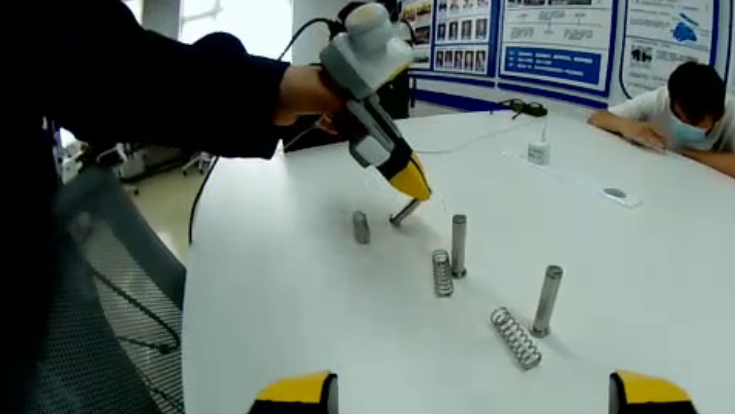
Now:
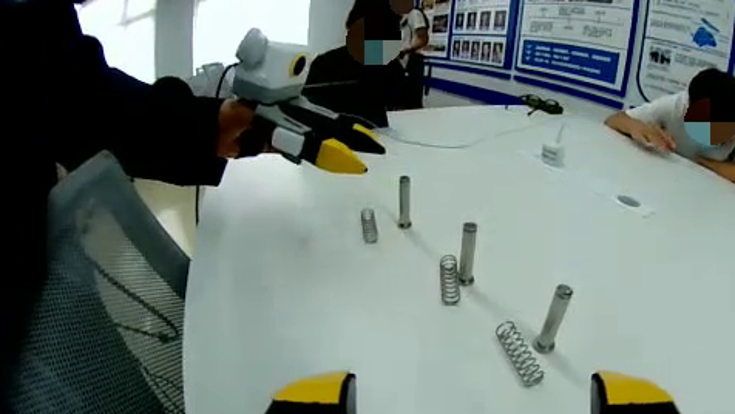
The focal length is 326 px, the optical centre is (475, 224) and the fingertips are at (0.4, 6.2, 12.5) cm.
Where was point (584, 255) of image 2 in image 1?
[575, 245]
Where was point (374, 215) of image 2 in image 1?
[365, 217]
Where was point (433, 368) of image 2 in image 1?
[429, 358]
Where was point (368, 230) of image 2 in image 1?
[360, 232]
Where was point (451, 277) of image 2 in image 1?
[444, 270]
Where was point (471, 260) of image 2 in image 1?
[462, 252]
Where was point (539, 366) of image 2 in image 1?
[535, 348]
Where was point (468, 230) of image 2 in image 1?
[457, 222]
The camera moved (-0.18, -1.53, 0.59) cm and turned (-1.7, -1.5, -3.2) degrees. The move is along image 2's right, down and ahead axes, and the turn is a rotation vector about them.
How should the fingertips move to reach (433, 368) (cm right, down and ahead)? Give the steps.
In image 1: (429, 358)
Lens distortion: too large to triangulate
Estimated depth ~ 20.4 cm
Right of the camera ~ -2.8 cm
Down from the camera ~ 9.8 cm
Offset = (right, down, depth) - fingertips = (-2.8, 9.8, 20.4) - (0.4, 6.2, 12.5) = (-3.2, 3.6, 7.9) cm
If I closed now, would that point be between the fingertips? no
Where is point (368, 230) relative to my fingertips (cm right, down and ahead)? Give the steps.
In image 1: (360, 232)
Lens distortion: too large to triangulate
Estimated depth ~ 32.6 cm
Right of the camera ~ -11.1 cm
Down from the camera ~ 0.7 cm
Offset = (right, down, depth) - fingertips = (-11.1, 0.7, 32.6) - (0.4, 6.2, 12.5) = (-11.5, -5.5, 20.1) cm
If I closed now, would that point be between the fingertips? no
